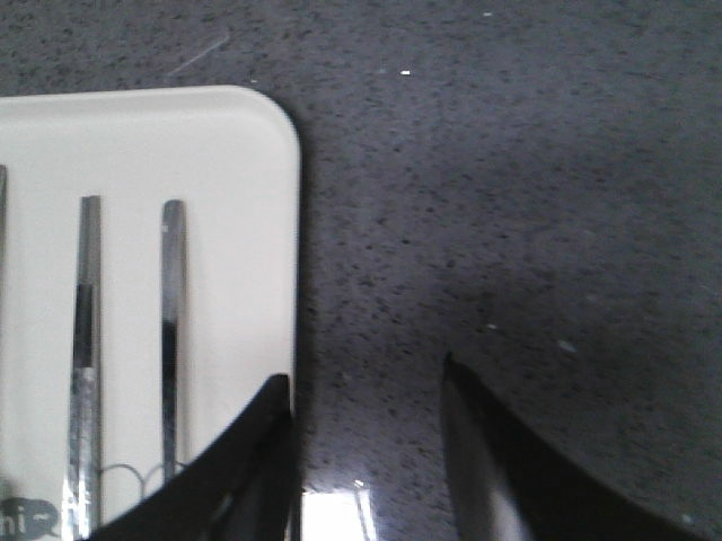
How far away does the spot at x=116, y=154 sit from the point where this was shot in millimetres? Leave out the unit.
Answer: 252
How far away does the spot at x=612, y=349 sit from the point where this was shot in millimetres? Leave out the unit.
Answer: 225
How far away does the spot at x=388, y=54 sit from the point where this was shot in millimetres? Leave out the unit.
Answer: 256
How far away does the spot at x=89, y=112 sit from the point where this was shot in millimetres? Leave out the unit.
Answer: 252
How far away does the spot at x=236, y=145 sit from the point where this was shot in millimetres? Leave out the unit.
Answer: 250
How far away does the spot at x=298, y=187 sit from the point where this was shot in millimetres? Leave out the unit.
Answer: 235
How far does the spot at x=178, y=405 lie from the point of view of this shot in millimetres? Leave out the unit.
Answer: 232
